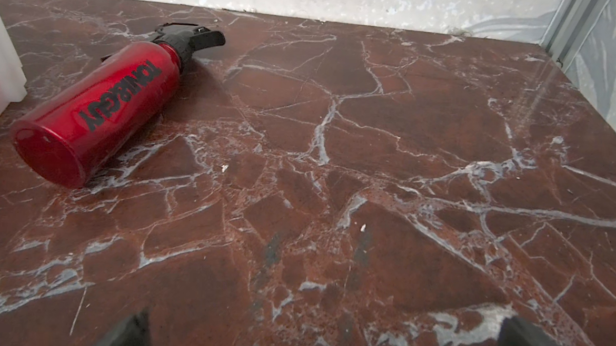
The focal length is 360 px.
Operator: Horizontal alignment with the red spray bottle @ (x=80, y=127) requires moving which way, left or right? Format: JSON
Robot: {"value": "left"}
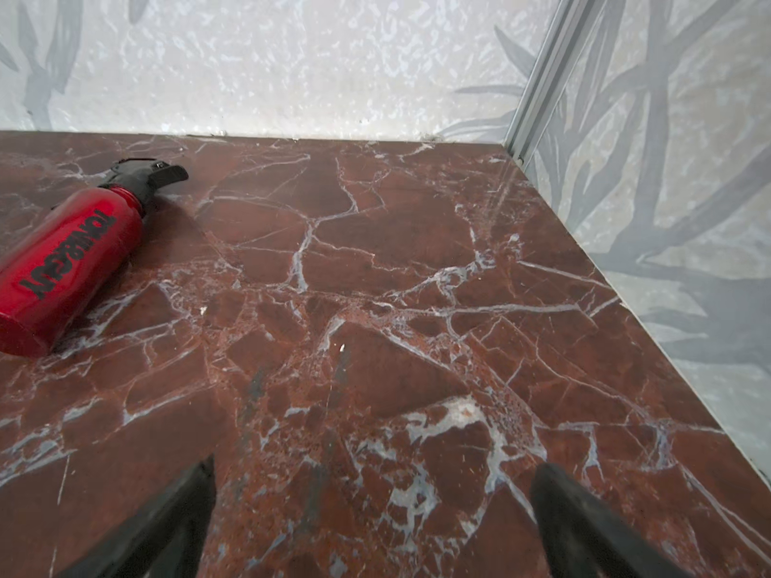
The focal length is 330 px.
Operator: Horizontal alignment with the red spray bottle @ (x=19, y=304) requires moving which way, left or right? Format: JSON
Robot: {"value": "left"}
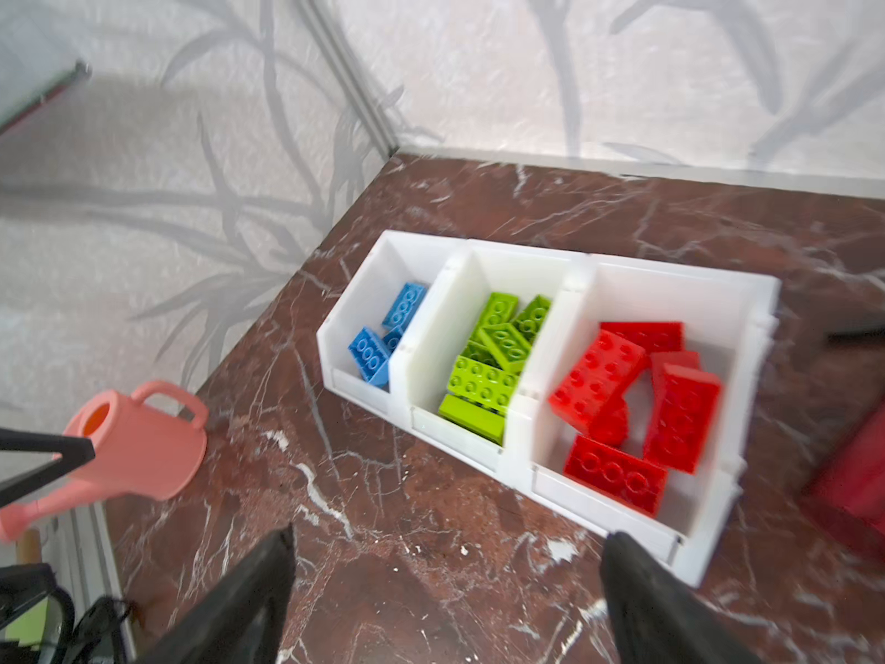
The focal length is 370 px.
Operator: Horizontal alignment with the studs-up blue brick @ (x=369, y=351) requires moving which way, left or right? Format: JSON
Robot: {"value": "left"}
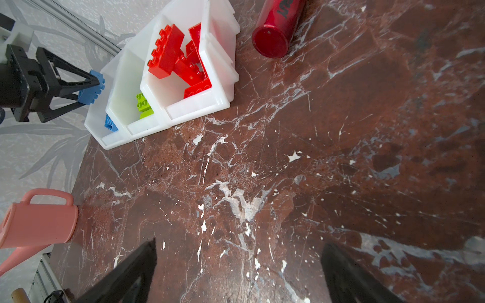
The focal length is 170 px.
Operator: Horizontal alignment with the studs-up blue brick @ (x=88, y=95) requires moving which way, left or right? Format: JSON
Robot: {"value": "left"}
